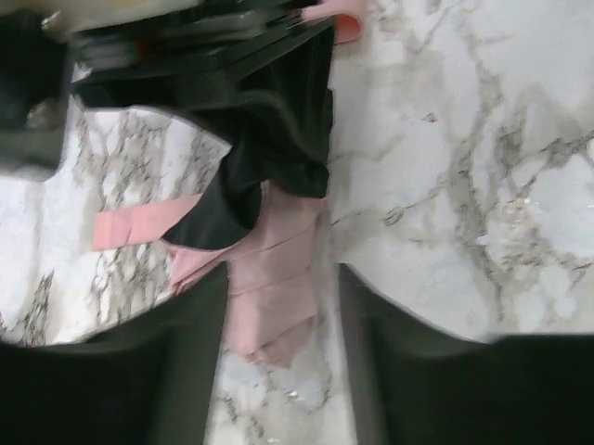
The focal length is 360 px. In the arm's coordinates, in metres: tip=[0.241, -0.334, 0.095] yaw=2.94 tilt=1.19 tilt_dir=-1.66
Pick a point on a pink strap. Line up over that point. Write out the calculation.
Pink strap: pixel (139, 224)
Spot straight below the gripper: (315, 290)
Gap right in the image ≈ -0.138 m
Gap up in the image ≈ 0.056 m
Image right, in the arm's axes = (cos(yaw), sin(yaw)) = (cos(2.94), sin(2.94)) = (-0.980, 0.200)
Image up, in the arm's axes = (-sin(yaw), cos(yaw)) = (-0.200, -0.980)
Move = gap right * image right + gap up * image up = -0.138 * (-0.980, 0.200) + 0.056 * (-0.200, -0.980) = (0.124, -0.082) m
New position = tip + move = (0.241, -0.334) + (0.124, -0.082) = (0.365, -0.416) m
Distance to move = sqrt(0.124^2 + (-0.082)^2) = 0.149 m
Already lined up (within 0.02 m)? 0.149 >= 0.02, so no
